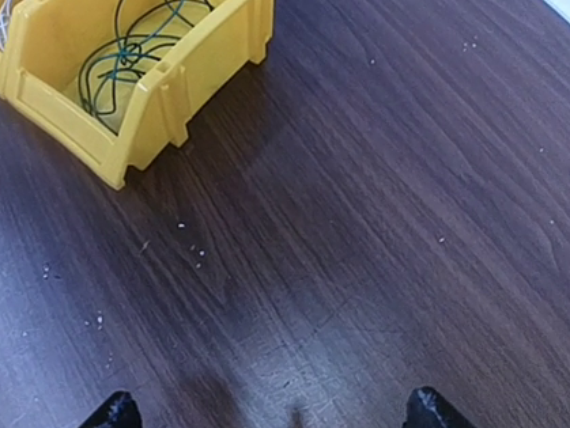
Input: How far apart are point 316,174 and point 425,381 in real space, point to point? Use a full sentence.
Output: The Euclidean distance from point 316,174 to point 425,381 measures 14.5 cm.
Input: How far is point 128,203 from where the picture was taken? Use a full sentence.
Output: Along the camera's viewing axis, point 128,203 is 28.0 cm out.
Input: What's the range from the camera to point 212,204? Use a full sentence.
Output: Measured from the camera, point 212,204 is 28.3 cm away.
